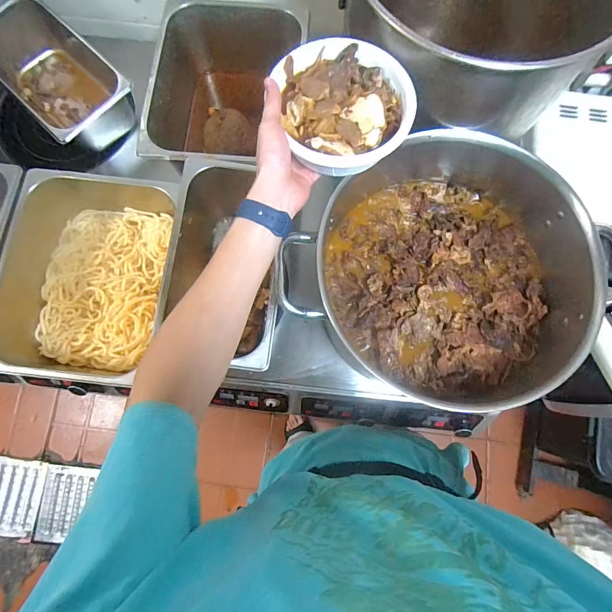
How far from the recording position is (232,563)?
0.751ft

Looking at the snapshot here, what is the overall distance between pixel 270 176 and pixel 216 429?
1.318m

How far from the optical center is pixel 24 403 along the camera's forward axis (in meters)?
1.530

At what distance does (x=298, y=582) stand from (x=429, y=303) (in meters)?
0.414

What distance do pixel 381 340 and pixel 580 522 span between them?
138.5 cm

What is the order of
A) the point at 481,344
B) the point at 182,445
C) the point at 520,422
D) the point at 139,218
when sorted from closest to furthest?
1. the point at 182,445
2. the point at 481,344
3. the point at 139,218
4. the point at 520,422

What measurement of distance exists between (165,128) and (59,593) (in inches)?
26.57

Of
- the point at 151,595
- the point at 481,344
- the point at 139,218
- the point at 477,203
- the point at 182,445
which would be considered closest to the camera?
the point at 151,595

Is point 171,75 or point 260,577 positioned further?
point 171,75

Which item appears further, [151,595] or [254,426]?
[254,426]

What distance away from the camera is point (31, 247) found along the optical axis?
59.6cm

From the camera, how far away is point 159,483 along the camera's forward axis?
0.280 m

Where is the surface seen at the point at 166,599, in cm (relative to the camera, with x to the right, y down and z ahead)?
(-8.0, 16.9, 19.9)

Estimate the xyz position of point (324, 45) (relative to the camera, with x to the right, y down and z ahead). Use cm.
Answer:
(2.3, -31.4, 43.9)

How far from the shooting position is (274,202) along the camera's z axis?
38.2cm

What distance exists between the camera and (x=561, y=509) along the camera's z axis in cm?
130.6

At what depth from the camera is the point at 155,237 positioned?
0.636 metres

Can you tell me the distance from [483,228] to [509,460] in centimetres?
122.4

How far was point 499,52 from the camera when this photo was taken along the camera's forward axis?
0.629 metres

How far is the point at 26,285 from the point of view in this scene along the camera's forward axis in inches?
23.61

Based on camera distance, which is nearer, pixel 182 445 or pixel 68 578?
pixel 68 578

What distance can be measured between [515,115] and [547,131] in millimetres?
229

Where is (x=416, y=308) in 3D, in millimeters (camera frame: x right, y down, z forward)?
(166, 5, 527)
